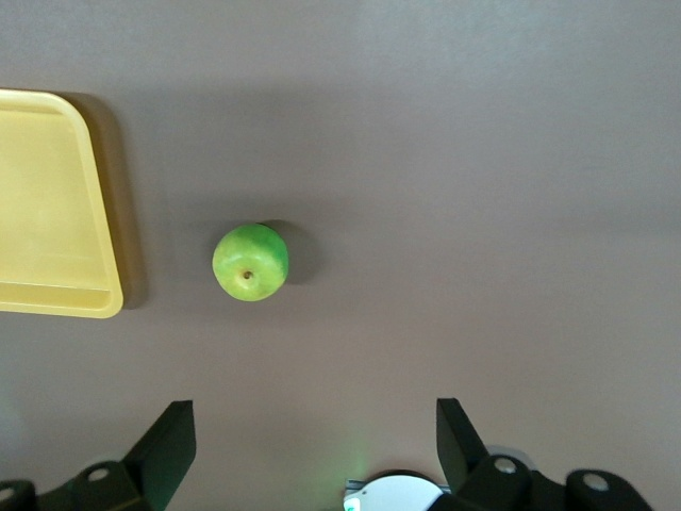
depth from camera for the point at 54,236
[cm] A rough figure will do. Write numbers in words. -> fifty centimetres
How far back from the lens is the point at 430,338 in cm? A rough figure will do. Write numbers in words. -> fifty-three centimetres
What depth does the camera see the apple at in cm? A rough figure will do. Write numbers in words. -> forty-two centimetres
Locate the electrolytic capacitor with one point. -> not in frame
